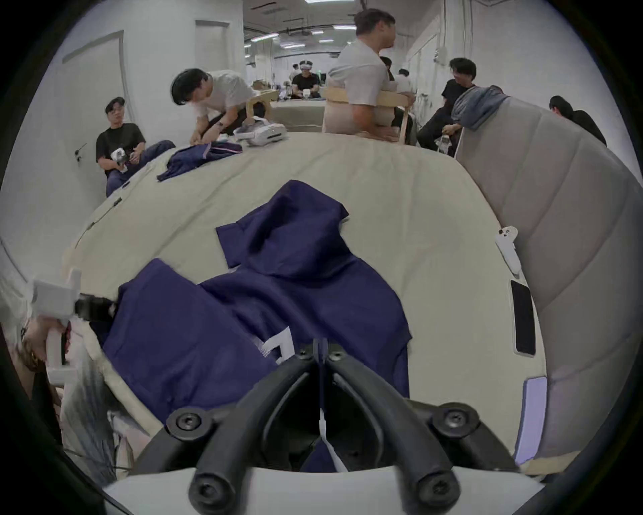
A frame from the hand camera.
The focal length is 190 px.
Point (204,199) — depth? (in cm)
about 44.3 centimetres

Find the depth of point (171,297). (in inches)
about 9.5 inches

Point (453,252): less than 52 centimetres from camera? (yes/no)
yes

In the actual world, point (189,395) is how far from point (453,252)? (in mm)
about 497 millimetres

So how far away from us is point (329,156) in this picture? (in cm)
about 59.2 centimetres

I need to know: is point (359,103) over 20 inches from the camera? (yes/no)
yes

